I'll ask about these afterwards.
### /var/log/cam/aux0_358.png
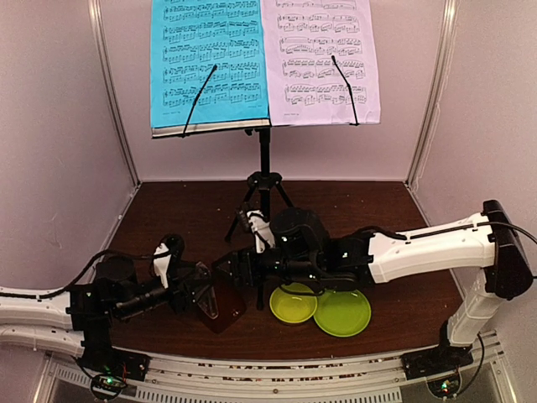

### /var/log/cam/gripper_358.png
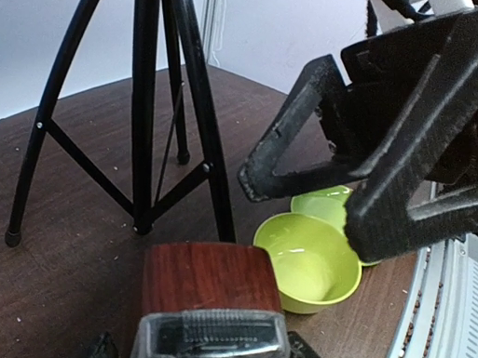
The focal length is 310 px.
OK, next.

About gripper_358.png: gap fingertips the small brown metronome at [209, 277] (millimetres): 33
